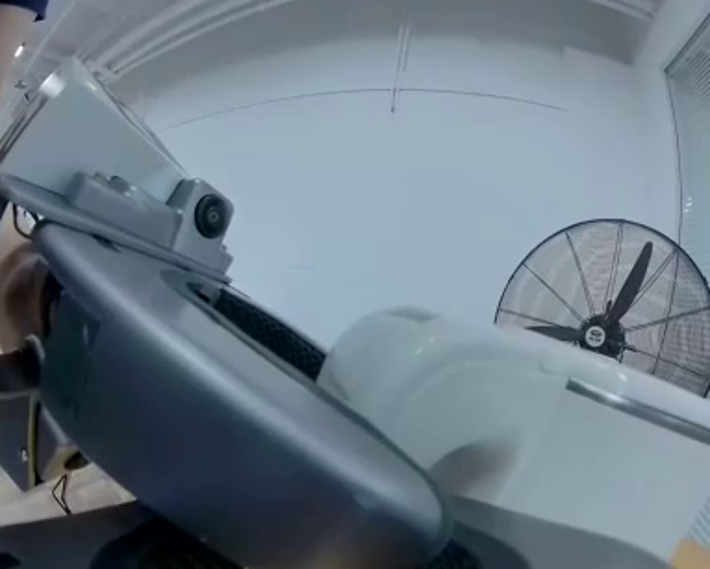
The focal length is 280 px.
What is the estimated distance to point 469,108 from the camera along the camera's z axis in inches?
51.91

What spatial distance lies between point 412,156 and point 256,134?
98.6cm

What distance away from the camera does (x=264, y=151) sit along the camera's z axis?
163.7cm

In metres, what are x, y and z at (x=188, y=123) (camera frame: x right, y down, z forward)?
(-1.231, -1.303, 1.851)

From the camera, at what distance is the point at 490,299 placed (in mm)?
1244

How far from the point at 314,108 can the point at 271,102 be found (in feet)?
1.072

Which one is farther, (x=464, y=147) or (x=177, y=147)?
(x=177, y=147)

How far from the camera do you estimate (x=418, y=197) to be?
54.07 inches

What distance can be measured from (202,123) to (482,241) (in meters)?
2.021

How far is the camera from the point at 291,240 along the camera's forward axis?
155.7cm

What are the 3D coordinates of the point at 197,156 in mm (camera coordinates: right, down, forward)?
(-1098, -967, 1798)

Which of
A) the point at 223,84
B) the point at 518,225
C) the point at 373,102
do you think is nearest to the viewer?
the point at 518,225

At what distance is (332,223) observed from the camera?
1494 mm

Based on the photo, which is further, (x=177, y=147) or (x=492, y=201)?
(x=177, y=147)

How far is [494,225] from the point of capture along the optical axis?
1.261 metres

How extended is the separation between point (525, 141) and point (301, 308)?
1420 mm

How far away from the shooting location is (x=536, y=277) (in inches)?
36.76

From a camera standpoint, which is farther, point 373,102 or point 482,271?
point 373,102

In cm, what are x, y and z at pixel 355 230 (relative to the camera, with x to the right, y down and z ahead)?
(0.2, -27.7, 145.6)

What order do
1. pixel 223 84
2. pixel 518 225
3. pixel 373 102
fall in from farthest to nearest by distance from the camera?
1. pixel 223 84
2. pixel 373 102
3. pixel 518 225

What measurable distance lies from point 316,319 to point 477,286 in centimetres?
82.6

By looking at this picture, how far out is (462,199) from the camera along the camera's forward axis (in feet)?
4.299

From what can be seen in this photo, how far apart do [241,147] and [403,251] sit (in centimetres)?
124.3
